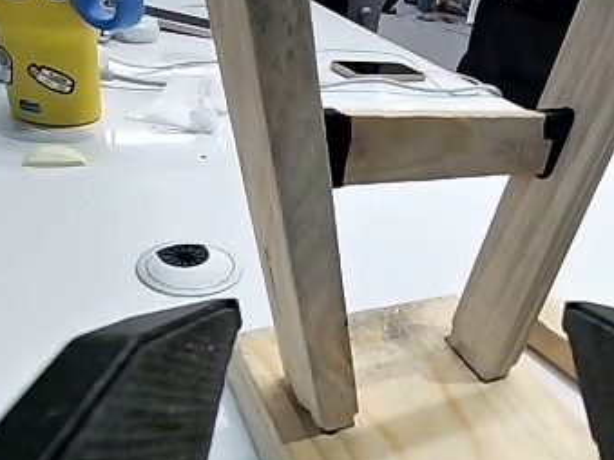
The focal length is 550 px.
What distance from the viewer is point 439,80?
0.85 meters

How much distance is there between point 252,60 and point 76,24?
38.8 cm

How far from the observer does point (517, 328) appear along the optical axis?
0.773 feet

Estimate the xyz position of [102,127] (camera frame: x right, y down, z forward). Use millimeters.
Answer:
(-173, -87, 521)

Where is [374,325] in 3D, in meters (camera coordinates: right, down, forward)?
(0.034, 0.049, 0.275)

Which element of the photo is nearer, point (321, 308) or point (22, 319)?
point (321, 308)

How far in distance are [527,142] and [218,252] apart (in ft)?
0.71

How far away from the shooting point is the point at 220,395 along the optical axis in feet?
0.30

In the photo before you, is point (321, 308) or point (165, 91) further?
point (165, 91)

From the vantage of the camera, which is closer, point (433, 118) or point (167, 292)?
point (433, 118)

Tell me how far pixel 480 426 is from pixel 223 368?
0.17 metres

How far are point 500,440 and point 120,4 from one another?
409mm

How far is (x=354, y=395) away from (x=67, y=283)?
18.7 cm

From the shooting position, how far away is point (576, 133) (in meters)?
0.20

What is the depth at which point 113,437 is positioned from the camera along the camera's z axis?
0.210 ft

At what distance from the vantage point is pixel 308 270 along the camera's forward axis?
0.18m

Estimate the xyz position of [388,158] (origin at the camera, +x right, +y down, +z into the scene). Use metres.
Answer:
(0.027, -0.023, 0.179)

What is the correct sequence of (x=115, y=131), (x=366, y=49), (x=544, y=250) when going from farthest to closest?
(x=366, y=49)
(x=115, y=131)
(x=544, y=250)

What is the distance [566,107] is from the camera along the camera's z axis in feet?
0.68

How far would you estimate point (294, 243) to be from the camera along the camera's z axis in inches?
6.72

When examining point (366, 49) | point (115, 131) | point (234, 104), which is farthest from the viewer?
point (366, 49)

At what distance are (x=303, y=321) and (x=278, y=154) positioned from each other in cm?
5.9

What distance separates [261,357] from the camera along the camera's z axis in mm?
247
